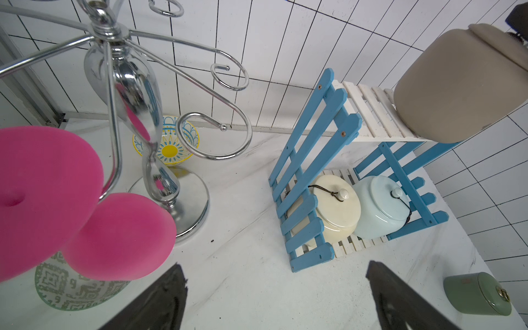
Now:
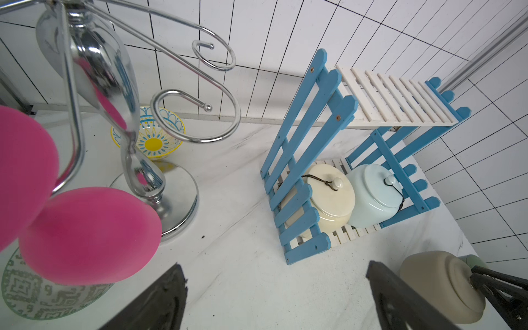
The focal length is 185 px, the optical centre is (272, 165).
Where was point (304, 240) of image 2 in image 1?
[310, 249]
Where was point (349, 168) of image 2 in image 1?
[356, 178]
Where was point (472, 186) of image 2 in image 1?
[486, 200]
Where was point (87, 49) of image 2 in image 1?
[124, 75]
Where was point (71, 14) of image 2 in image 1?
[114, 49]
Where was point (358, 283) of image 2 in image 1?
[363, 294]
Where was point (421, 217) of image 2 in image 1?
[431, 230]
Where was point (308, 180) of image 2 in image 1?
[315, 190]
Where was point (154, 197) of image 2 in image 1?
[169, 201]
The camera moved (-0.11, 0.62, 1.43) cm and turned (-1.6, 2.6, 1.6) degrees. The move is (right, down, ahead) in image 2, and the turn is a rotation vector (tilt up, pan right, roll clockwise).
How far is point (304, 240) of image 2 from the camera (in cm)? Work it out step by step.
In image 1: (310, 249)
Lens distortion: small, but non-square pixels can throw off triangulation
Depth: about 40.0 cm
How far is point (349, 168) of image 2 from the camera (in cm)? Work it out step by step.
In image 1: (356, 178)
Lens distortion: small
Corrected for the turn = (356, 178) rotated by (1.6, -2.6, -1.6) degrees = (346, 170)
Disparity in x = 346 - 349 = -3 px, too small to triangulate
Depth: about 57.6 cm
